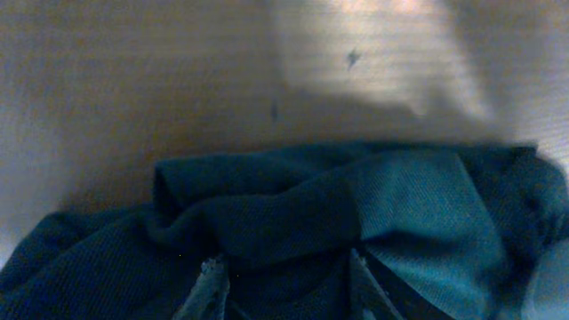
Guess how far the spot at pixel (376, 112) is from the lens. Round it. Depth: 12 cm.
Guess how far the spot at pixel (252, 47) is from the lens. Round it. Depth: 10 cm.
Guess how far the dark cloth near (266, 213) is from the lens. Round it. Depth: 9 cm.
